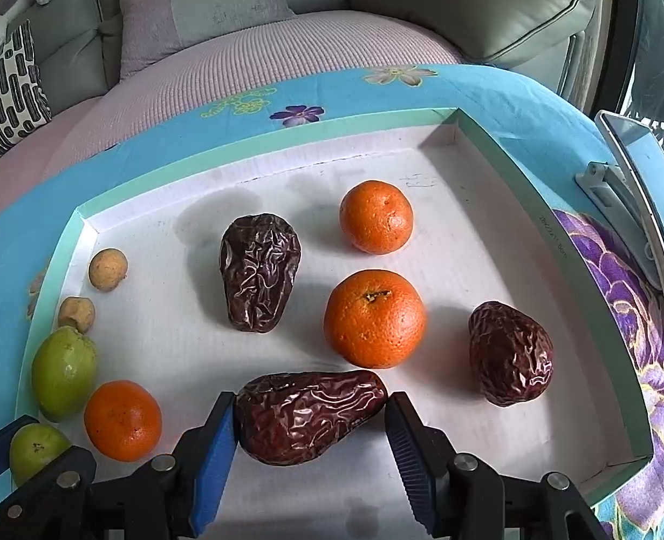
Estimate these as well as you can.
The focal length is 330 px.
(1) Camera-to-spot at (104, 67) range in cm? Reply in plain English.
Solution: The camera sees the spot at (104, 67) at a depth of 65.9 cm.
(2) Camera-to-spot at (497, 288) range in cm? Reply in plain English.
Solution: The camera sees the spot at (497, 288) at a depth of 14.8 cm.
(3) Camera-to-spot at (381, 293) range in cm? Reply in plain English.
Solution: The camera sees the spot at (381, 293) at a depth of 11.4 cm.
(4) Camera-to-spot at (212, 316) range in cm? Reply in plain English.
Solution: The camera sees the spot at (212, 316) at a depth of 15.5 cm.
